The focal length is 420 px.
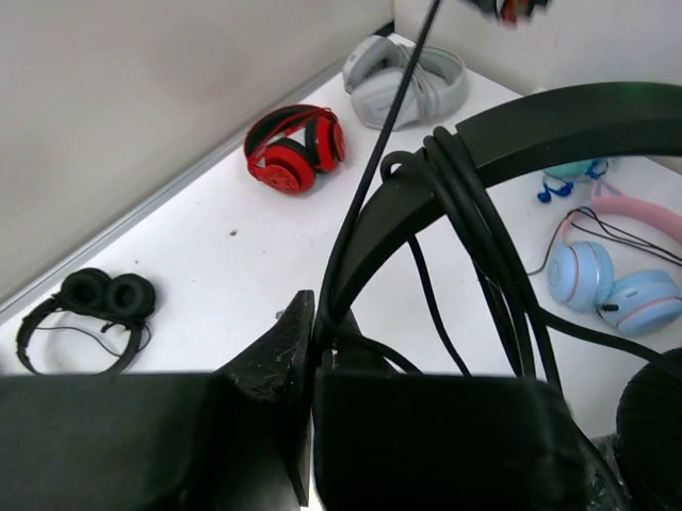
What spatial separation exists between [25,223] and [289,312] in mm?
691

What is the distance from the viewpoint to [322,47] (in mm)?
805

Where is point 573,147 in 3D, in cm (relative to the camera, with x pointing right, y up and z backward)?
(4.0, 1.9, -7.1)

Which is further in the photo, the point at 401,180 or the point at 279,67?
the point at 279,67

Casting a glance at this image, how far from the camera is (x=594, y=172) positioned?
1.956 ft

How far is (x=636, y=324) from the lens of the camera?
1.530 feet

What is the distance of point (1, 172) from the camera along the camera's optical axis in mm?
565

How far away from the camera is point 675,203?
0.585 m

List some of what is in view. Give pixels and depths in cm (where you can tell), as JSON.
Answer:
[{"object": "cable", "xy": [474, 212]}, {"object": "grey headphones", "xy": [380, 99], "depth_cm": 67.4}]

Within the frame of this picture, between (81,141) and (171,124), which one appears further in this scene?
(171,124)

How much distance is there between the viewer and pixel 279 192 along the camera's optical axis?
0.695 meters

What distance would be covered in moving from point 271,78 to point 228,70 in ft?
0.302

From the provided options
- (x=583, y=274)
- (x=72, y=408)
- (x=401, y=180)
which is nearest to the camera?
(x=72, y=408)

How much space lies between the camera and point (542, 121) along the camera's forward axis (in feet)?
0.243

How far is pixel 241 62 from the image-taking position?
2.323 feet

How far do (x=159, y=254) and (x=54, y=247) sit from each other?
18.7cm

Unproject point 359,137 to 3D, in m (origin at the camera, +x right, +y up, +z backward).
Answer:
(0.032, 0.212, -0.729)

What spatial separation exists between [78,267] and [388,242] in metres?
0.748
